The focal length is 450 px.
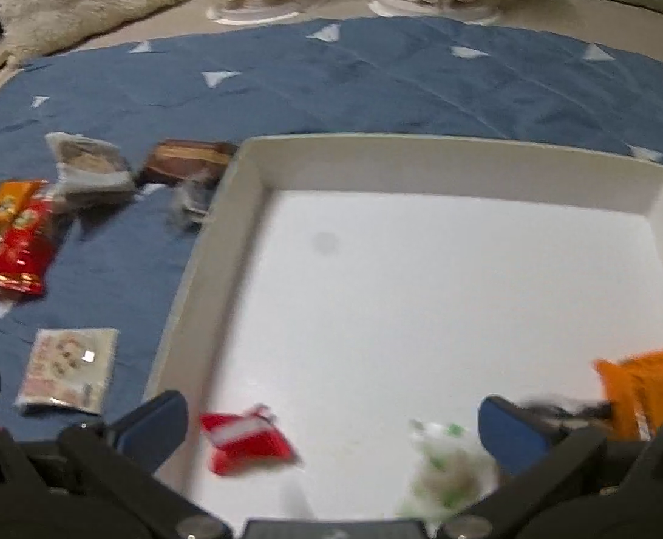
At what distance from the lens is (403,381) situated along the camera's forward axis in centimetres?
24.9

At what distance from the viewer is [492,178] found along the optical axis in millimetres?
312

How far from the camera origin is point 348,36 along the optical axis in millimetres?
487

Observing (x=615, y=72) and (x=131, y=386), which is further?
(x=615, y=72)

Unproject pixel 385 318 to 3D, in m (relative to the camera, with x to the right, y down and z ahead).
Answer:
(0.033, 0.030, 0.275)

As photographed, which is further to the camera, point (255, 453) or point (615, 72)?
point (615, 72)

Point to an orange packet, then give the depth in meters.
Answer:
(639, 389), 0.197 meters

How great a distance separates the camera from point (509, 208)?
12.51 inches

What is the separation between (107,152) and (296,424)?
31.9 centimetres

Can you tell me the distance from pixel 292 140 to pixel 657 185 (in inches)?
11.05

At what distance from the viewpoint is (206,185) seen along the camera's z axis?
0.360 m

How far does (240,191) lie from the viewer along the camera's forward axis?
0.312 meters

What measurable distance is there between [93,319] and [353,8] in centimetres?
57.5

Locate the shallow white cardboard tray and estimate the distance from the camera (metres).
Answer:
(238,222), 0.309 metres

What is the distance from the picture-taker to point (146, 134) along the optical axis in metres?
0.427

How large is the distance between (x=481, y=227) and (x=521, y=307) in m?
0.069

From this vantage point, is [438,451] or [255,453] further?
[255,453]

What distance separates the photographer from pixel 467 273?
0.945ft

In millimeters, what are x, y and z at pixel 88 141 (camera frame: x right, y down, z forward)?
(-235, -127, 381)
